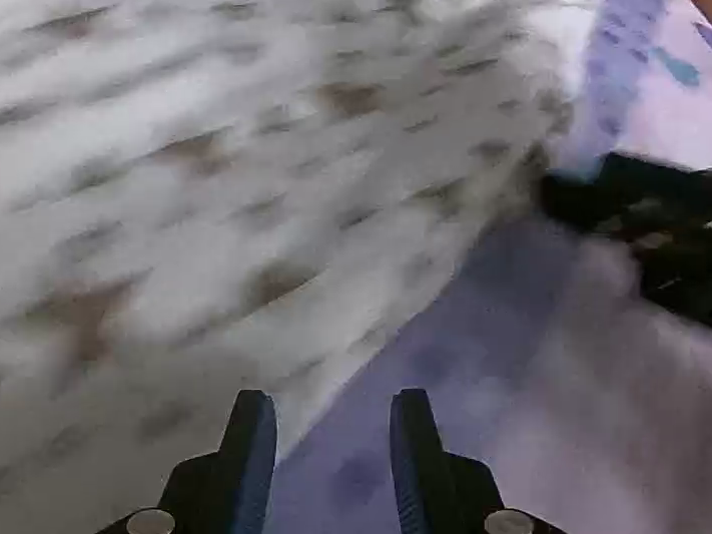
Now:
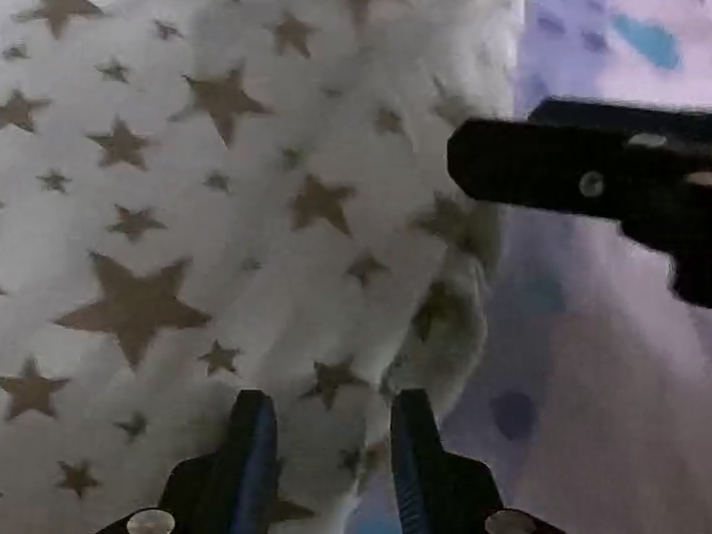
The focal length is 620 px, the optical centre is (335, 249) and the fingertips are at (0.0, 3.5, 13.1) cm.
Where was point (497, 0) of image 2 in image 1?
[580, 7]
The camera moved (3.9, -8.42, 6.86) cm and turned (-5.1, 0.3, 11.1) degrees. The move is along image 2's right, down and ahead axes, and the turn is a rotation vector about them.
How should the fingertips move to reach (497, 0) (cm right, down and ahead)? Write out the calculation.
Match in image 1: (580, 7)
Lens distortion: too large to triangulate
Depth by eye ≈ 21.2 cm
Right of the camera ≈ 6.0 cm
Down from the camera ≈ -9.3 cm
From the fingertips = (right, down, depth) - fingertips = (6.0, -9.3, 21.2) - (0.0, 3.5, 13.1) = (6.0, -12.8, 8.1) cm
Between the fingers? no
